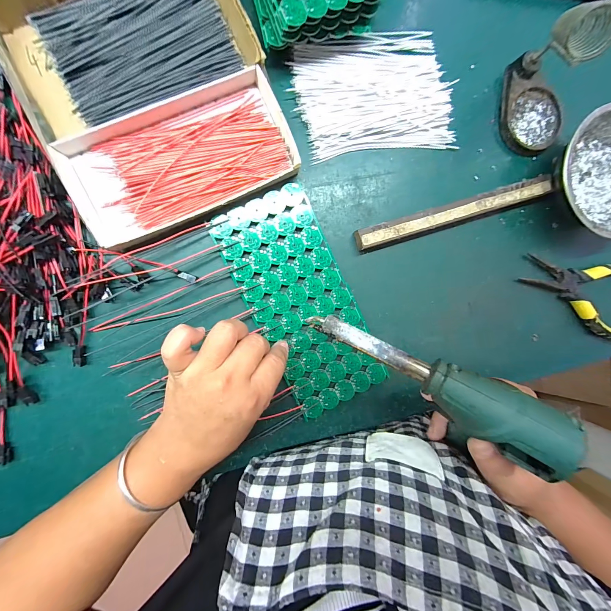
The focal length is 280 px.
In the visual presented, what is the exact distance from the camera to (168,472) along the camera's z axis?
202 mm

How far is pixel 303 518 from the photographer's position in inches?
7.29

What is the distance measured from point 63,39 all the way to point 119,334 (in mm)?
248

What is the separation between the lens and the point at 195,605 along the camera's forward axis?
0.509 ft

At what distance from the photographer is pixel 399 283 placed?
0.297 m

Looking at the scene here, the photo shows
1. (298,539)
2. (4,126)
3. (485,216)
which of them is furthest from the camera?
(485,216)

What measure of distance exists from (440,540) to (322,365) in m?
0.154

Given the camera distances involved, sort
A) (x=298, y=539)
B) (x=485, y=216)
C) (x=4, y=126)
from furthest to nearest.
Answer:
(x=485, y=216) → (x=4, y=126) → (x=298, y=539)

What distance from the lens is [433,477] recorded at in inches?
8.04

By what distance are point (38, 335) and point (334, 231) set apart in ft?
0.928

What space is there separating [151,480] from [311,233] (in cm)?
23.9

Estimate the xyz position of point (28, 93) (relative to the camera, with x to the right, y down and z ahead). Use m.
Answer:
(-0.229, -0.175, 0.229)

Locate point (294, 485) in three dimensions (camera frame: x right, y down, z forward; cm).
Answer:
(-0.8, 13.2, 20.3)

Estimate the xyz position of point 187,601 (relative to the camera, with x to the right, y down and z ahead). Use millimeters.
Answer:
(-67, 169, 157)

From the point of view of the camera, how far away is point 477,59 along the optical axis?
28.7 centimetres

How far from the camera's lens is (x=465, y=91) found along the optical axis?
28.9 cm

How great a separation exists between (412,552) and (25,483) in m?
0.339

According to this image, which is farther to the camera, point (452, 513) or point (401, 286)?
point (401, 286)

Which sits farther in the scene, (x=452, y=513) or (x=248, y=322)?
(x=248, y=322)

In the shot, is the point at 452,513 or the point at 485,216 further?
the point at 485,216

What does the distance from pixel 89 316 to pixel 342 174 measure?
10.84 inches

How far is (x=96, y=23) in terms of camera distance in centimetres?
22.6

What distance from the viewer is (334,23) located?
23.7 cm
